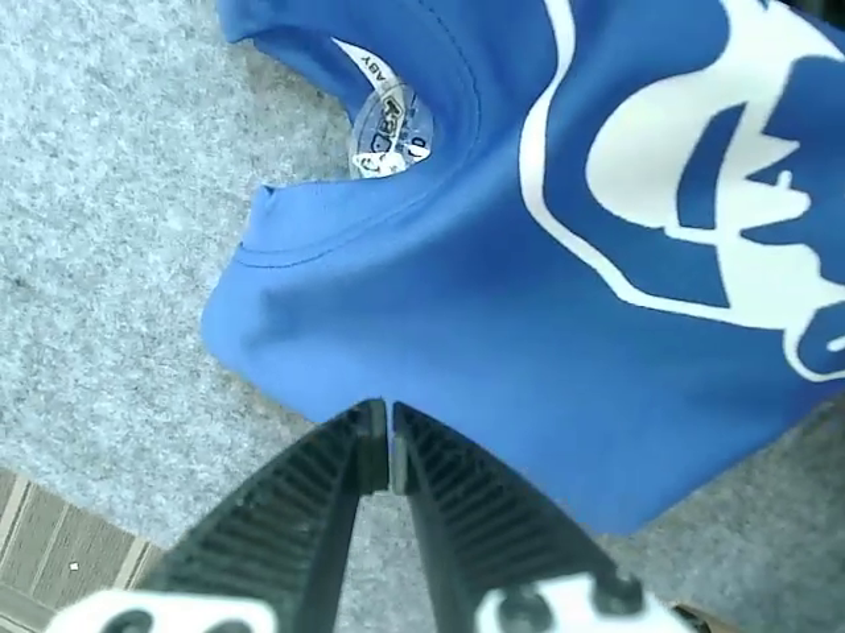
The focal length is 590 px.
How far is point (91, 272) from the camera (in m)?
0.22
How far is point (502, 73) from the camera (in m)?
0.14
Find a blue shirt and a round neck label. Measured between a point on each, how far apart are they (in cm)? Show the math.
Blue shirt: at (600, 284), depth ≈ 15.5 cm
Round neck label: at (394, 124), depth ≈ 17.4 cm
Difference across the image ≈ 7.2 cm
Depth difference = 17.4 − 15.5 = 1.9 cm
Straight-line distance = √(difference across the image² + depth difference²) = √(7.2² + 1.9²) = 7.4 cm
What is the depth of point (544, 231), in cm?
14.5
